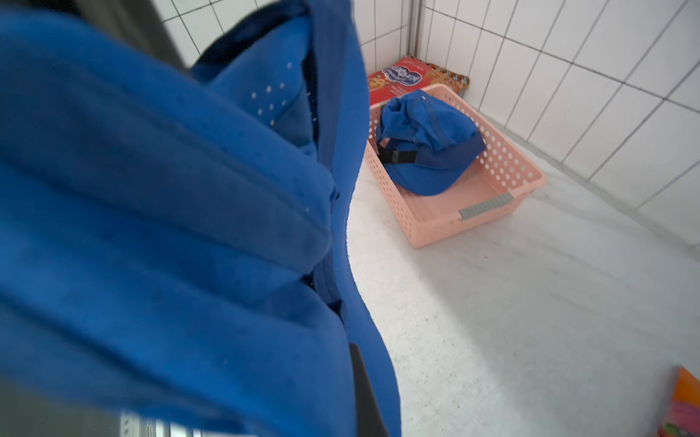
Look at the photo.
- Depth reading at the pink basket at (x=485, y=211)?
- 351 mm
- depth check: the spot at pixel (x=564, y=148) vs the spot at pixel (x=602, y=398), which is farther
- the spot at pixel (x=564, y=148)
- What is the direct line distance between the pink basket at (x=485, y=211) and the spot at pixel (x=385, y=71)?
- 488 mm
- From the camera's point of view, which is nearer: the spot at pixel (x=385, y=71) or the spot at pixel (x=582, y=218)?
- the spot at pixel (x=582, y=218)
- camera to the spot at pixel (x=399, y=223) distance pls
- 449 mm
- What is the direct line distance between the spot at pixel (x=602, y=398) and the spot at pixel (x=564, y=148)?
- 397 mm
